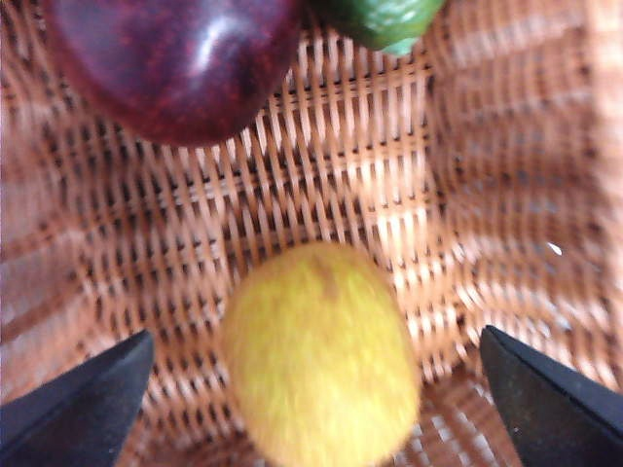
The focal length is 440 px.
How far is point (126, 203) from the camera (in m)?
0.153
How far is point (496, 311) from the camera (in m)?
0.157
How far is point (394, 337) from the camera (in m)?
0.128
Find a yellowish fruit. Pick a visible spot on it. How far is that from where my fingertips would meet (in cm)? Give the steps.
Where the fingertips would meet: at (322, 340), depth: about 12.3 cm
Yellowish fruit: at (321, 355), depth: about 11.9 cm
Forward = object depth - fingertip depth = 11.9 - 12.3 = -0.4 cm
Right of the fingertips: about 0.0 cm
Down from the fingertips: about 0.3 cm
Distance = sqrt(forward^2 + right^2 + down^2) = sqrt((-0.4)^2 + 0.0^2 + 0.3^2) = 0.5 cm
